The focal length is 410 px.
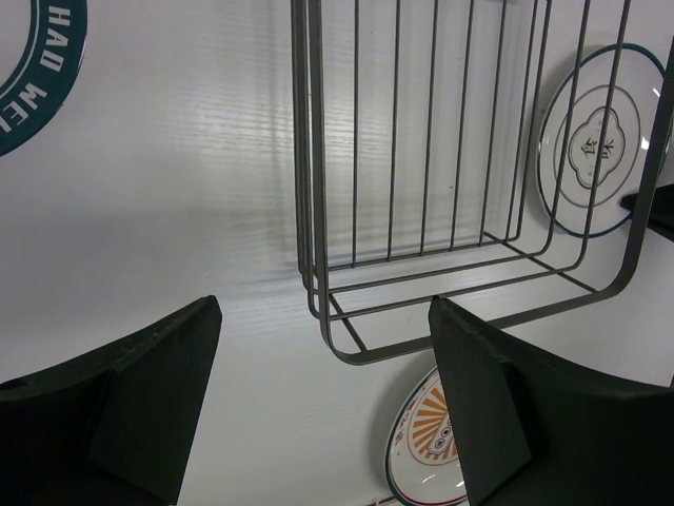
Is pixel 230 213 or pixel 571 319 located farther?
pixel 571 319

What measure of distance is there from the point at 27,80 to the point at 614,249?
21.61 inches

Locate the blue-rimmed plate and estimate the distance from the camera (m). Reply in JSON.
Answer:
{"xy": [32, 74], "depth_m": 0.207}

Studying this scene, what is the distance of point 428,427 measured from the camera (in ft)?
1.38

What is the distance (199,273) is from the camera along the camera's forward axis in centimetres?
27.8

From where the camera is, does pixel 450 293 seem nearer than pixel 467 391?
No

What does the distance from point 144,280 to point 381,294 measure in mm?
182

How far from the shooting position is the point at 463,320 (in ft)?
0.38

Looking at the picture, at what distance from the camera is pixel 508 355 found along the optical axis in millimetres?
89

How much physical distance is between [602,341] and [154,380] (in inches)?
22.48

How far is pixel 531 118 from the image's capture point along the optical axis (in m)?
0.36

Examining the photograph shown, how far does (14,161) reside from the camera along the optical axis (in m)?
0.22

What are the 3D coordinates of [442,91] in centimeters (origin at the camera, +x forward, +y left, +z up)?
(31.3, -7.8, 12.4)

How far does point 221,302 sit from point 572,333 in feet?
1.35

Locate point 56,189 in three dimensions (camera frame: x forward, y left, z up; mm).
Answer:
(230, 160, 36)

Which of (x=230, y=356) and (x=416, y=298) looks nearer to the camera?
(x=230, y=356)

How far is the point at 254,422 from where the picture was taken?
1.093 ft

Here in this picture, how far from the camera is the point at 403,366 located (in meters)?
0.38
